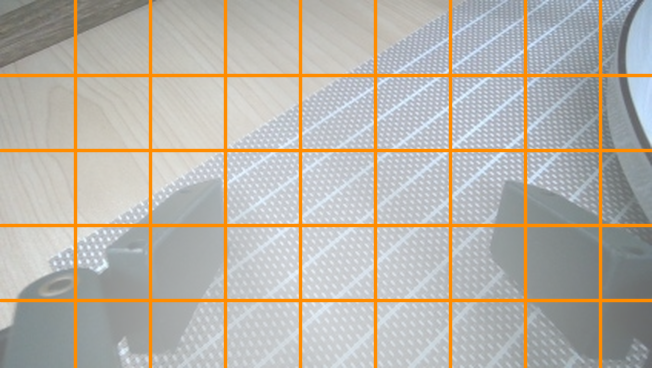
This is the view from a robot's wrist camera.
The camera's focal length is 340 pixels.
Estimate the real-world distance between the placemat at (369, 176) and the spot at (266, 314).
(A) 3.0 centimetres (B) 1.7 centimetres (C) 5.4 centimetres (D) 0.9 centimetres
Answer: (C) 5.4 centimetres
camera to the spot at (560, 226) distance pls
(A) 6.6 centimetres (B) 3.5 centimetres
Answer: (A) 6.6 centimetres
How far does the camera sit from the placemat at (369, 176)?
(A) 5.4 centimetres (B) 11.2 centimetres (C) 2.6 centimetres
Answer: (B) 11.2 centimetres
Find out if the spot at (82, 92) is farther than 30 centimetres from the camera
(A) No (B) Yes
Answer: (A) No
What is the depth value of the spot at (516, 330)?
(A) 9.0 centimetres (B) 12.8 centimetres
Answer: (A) 9.0 centimetres
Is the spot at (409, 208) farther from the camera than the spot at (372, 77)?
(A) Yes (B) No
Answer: (B) No
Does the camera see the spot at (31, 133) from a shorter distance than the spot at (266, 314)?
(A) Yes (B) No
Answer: (B) No
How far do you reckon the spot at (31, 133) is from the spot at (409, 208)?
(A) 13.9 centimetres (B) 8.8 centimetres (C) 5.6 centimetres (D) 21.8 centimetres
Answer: (A) 13.9 centimetres
